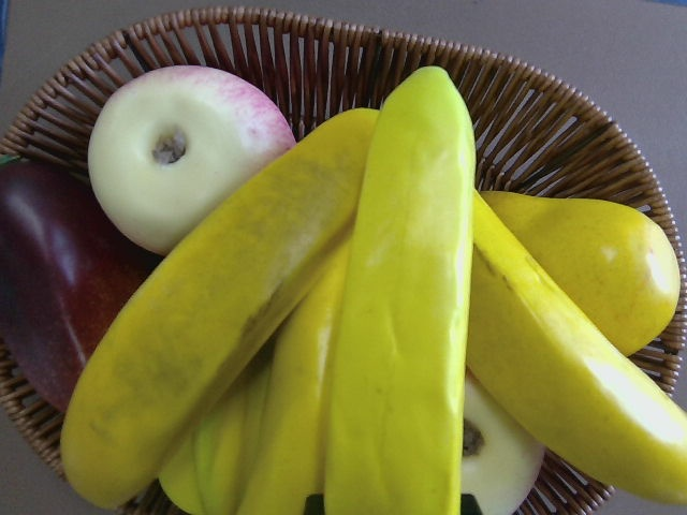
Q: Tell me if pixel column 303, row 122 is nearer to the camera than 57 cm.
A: yes
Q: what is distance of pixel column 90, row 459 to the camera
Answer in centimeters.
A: 15.1 cm
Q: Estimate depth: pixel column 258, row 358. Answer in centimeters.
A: 16.2 cm
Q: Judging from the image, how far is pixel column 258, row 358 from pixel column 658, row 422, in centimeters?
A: 12.8 cm
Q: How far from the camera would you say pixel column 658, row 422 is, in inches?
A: 6.1 in
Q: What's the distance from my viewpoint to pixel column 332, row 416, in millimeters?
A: 129 mm
